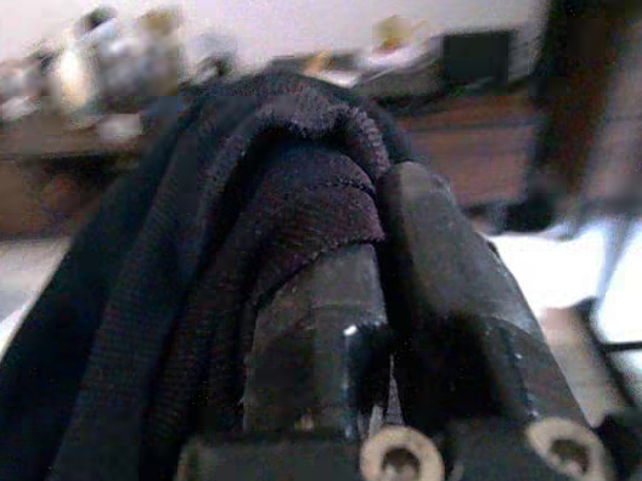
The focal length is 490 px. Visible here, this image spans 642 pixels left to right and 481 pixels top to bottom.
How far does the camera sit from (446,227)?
0.07 metres

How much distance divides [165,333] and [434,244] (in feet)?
0.14

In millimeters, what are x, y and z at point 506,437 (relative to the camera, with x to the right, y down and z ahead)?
(22, 23, 57)

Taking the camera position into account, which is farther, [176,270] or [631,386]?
[631,386]

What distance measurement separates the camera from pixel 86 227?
0.362 feet

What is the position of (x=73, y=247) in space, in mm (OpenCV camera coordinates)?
(-56, 2, 112)

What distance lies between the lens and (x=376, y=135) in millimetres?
88

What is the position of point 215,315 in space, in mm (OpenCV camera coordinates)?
(-16, 11, 75)

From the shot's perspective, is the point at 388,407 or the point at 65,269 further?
the point at 65,269

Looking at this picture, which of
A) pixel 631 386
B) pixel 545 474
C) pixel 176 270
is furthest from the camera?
pixel 631 386

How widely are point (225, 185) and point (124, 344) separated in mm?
29

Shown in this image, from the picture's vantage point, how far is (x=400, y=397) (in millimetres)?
68

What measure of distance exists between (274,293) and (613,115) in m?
1.03

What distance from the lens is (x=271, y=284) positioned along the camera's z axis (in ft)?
0.22

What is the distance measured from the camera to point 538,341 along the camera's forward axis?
0.216ft

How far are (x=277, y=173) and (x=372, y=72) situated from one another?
3.587 feet

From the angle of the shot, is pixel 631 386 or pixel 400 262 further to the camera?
pixel 631 386

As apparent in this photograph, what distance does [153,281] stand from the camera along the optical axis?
3.07 inches

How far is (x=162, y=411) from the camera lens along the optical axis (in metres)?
0.07

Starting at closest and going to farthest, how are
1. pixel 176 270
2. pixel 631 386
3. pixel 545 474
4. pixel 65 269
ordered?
pixel 545 474
pixel 176 270
pixel 65 269
pixel 631 386

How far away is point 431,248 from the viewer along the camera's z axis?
6.3 cm
